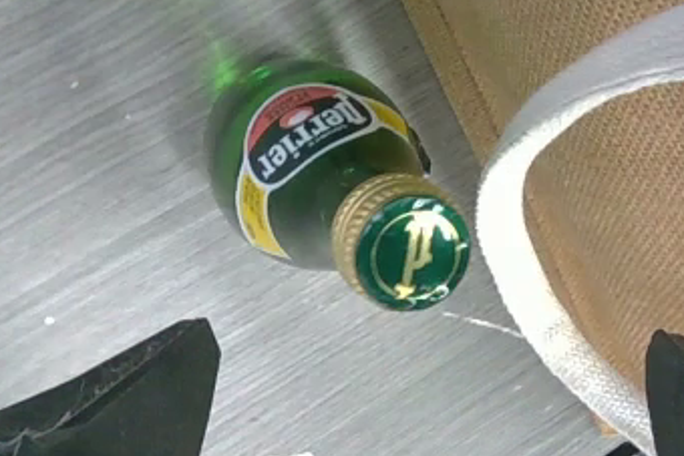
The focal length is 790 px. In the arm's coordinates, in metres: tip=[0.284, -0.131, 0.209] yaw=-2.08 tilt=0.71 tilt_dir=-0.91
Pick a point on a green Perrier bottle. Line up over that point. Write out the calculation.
Green Perrier bottle: at (316, 167)
Spot straight below the gripper: (406, 316)
Gap right in the picture ≈ -0.011 m
Gap up in the picture ≈ 0.025 m
Picture right, in the arm's axes = (cos(yaw), sin(yaw)) = (cos(-2.08), sin(-2.08)) = (-0.487, -0.873)
Picture up, in the arm's axes = (-sin(yaw), cos(yaw)) = (0.873, -0.487)
Move = gap right × picture right + gap up × picture up = -0.011 × (-0.487, -0.873) + 0.025 × (0.873, -0.487) = (0.027, -0.003) m
Target = tip + move = (0.284, -0.131) + (0.027, -0.003) = (0.311, -0.134) m
Length of the move = √(0.027² + (-0.003)²) = 0.027 m
Lined up to begin with (within 0.02 m)? 0.027 ≥ 0.02, so no
